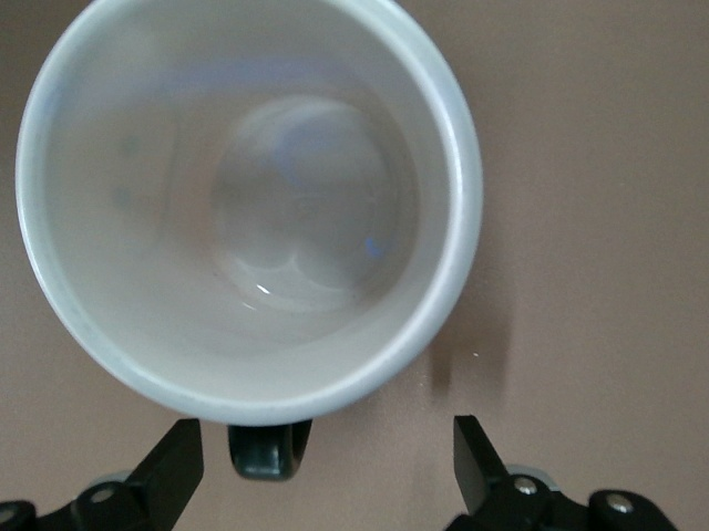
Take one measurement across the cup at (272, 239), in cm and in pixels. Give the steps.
True size ≈ 9.4 cm
Edges: (24, 239), (476, 239)
Apparent size = 476 - 24 = 452 px
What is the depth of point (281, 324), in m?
0.146
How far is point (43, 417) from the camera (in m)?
0.181
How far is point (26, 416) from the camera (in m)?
0.182
